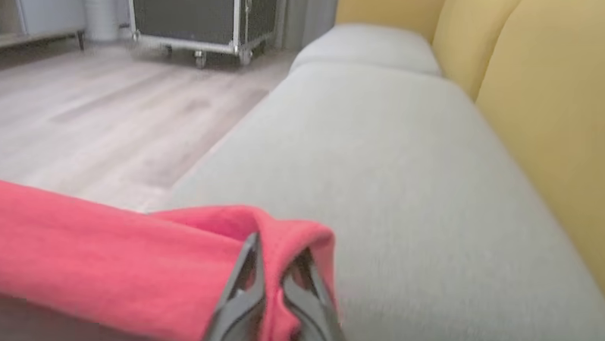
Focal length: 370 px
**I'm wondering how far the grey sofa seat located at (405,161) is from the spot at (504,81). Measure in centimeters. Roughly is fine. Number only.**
63

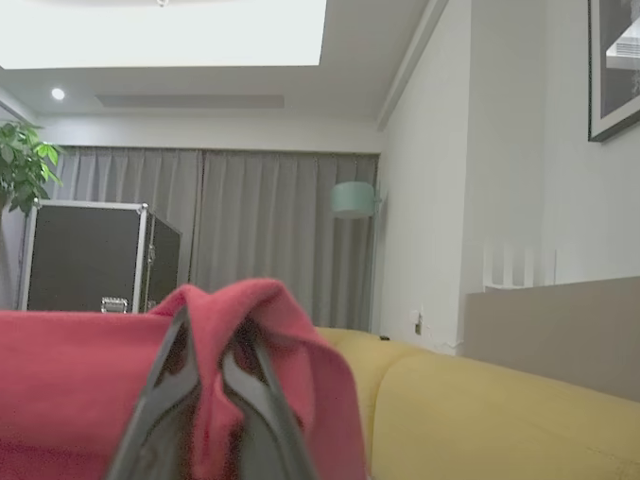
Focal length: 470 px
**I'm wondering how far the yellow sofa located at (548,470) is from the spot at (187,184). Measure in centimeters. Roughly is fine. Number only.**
352

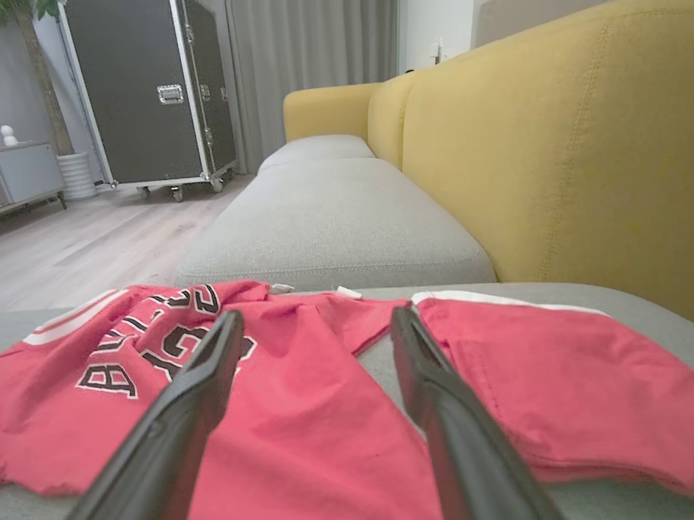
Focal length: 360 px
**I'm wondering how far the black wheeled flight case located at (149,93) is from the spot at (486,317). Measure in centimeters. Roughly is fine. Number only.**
266

